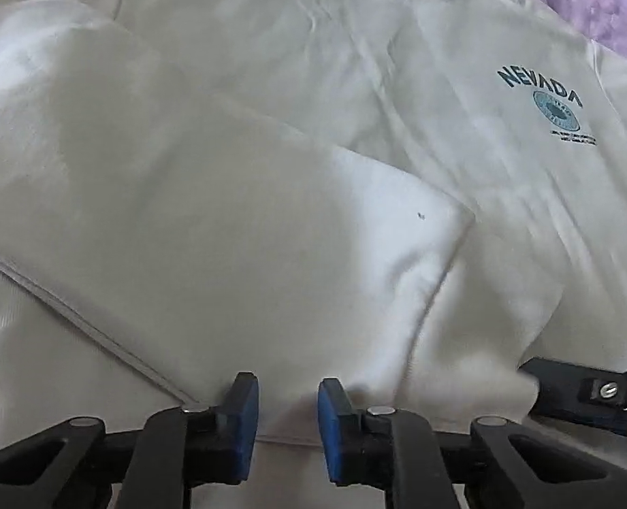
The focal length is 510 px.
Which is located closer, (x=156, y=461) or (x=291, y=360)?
(x=156, y=461)

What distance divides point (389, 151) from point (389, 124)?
0.023 m

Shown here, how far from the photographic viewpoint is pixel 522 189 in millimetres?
278

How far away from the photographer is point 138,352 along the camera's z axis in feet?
0.484

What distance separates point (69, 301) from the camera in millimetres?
140

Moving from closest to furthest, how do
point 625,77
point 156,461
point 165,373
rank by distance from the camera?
point 156,461 < point 165,373 < point 625,77

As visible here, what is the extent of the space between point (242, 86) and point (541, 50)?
0.312m

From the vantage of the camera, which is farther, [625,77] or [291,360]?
[625,77]

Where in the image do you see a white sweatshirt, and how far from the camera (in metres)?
(357, 101), 0.277 metres

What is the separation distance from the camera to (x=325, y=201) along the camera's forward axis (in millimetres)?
199

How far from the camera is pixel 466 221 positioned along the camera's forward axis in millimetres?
187

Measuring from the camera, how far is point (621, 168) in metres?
0.358

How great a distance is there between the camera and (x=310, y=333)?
0.170 m

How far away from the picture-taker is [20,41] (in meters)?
0.191

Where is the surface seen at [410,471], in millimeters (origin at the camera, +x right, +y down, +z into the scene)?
(16, 36, 77)

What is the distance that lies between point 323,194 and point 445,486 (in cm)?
14.3

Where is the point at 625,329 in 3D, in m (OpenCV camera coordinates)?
(0.170, 0.039, 0.237)

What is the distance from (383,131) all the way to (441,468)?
21.7 centimetres
